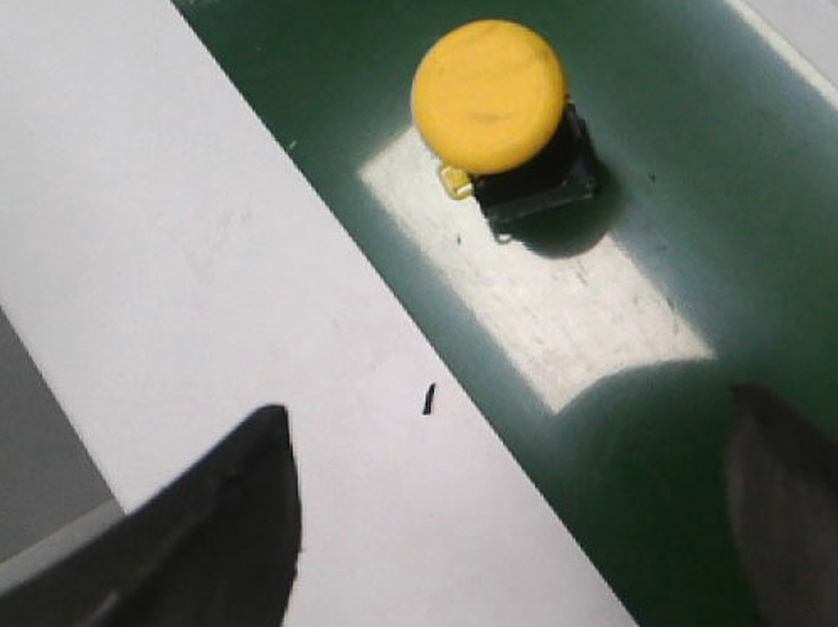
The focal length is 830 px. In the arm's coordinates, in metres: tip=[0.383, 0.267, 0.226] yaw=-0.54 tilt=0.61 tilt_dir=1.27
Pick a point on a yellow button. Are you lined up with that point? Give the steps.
Yellow button: at (492, 86)
Going straight down, the gripper lands at: (597, 445)
Error right in the picture ≈ -0.015 m
Error up in the picture ≈ 0.083 m
Picture right, in the arm's axes = (cos(yaw), sin(yaw)) = (cos(-0.54), sin(-0.54)) = (0.858, -0.514)
Picture up, in the arm's axes = (-sin(yaw), cos(yaw)) = (0.514, 0.858)
Move = error right × picture right + error up × picture up = -0.015 × (0.858, -0.514) + 0.083 × (0.514, 0.858) = (0.030, 0.079) m
Goal = tip + move = (0.383, 0.267) + (0.030, 0.079) = (0.413, 0.346) m
Distance to move = √(0.030² + 0.079²) = 0.085 m
Lined up (within 0.02 m)? 0.085 ≥ 0.02, so no
